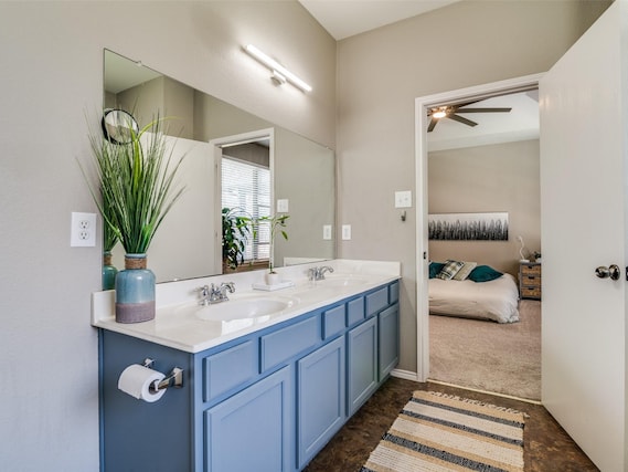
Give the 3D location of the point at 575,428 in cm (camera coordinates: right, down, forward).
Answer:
(135, 99, 165)

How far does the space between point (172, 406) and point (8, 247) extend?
2.26ft

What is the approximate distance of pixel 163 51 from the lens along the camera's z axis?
145 centimetres

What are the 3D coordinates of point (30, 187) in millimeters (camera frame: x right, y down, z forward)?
(-888, -153, 1071)

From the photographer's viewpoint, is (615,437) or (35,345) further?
(615,437)

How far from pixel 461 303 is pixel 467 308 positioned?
0.09 metres

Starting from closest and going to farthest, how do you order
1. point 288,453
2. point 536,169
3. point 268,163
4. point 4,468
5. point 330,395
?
point 4,468, point 288,453, point 330,395, point 268,163, point 536,169

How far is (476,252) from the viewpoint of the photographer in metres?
5.66

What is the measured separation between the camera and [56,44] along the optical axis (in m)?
1.13

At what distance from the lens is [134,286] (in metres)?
1.16

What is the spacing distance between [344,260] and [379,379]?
3.04 ft

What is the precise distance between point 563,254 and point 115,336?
7.02 feet

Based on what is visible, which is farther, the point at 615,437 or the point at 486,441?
the point at 486,441

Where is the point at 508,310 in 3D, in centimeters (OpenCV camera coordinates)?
(229, 87, 379)

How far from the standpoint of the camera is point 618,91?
1.34m

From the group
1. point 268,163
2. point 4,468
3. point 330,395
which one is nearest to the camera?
point 4,468

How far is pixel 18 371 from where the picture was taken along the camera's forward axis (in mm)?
1043

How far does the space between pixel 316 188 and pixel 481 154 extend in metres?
4.41

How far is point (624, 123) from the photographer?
4.30ft

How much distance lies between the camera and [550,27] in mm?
1972

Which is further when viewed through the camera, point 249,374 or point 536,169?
point 536,169

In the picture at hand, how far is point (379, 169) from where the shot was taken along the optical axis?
255 cm

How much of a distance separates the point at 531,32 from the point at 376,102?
1060 millimetres
